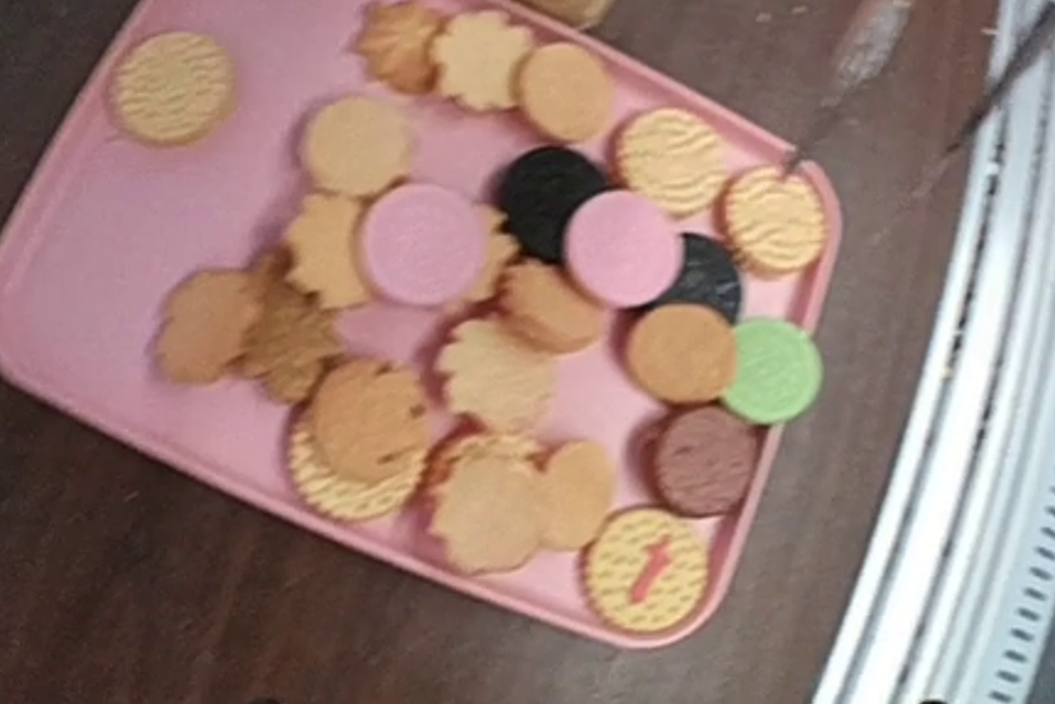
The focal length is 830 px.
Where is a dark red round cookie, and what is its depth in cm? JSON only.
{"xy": [702, 450], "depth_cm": 31.0}
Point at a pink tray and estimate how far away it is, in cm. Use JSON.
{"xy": [118, 217], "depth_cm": 27.6}
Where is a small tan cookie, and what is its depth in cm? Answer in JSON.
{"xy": [172, 87], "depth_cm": 28.0}
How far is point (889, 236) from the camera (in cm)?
37.5
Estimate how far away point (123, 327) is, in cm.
27.0
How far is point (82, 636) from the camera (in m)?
0.250
